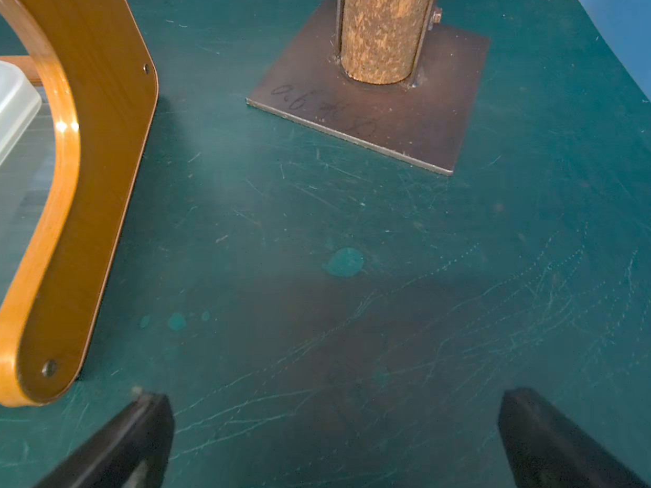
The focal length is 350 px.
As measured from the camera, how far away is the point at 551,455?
0.080m

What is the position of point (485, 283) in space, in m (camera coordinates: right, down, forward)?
(0.087, 0.019, 0.192)

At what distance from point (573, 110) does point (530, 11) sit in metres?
0.134

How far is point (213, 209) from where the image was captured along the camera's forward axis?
203 millimetres

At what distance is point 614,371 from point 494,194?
10.4 cm

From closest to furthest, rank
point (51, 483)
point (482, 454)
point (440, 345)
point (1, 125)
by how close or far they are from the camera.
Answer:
point (51, 483), point (482, 454), point (440, 345), point (1, 125)

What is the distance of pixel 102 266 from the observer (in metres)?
0.172

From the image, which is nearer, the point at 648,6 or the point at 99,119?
the point at 99,119

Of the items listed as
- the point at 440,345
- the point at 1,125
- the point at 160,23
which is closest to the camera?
the point at 440,345

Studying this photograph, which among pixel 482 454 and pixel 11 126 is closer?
pixel 482 454

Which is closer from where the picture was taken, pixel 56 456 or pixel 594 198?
pixel 56 456

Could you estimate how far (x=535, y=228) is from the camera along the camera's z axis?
0.211 m

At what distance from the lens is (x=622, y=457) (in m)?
0.157

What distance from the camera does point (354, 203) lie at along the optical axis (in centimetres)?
21.2

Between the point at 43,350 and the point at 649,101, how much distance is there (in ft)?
1.363

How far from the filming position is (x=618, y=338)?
0.182m

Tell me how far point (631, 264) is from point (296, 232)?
0.634 ft

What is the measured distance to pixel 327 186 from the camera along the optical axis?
0.216 m

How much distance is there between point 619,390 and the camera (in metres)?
0.170

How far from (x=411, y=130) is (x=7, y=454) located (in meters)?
0.259

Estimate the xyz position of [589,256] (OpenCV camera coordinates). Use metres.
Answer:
(0.153, 0.006, 0.203)

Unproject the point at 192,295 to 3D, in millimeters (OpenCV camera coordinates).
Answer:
(-66, 23, 178)

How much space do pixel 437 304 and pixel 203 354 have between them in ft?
0.386
